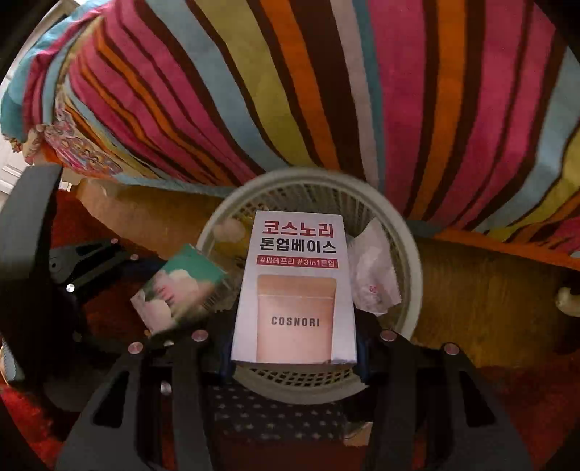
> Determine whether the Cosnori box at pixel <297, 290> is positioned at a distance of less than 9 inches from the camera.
yes
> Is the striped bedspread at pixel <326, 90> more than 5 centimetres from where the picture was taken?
yes
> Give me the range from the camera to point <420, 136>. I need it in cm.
Close to 11.0 centimetres.
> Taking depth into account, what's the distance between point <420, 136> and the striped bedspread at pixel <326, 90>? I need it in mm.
My estimate is 63 millimetres.
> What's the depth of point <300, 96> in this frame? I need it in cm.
11.6 centimetres.
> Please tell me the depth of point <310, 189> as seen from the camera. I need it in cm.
I'd say 21.9 centimetres.
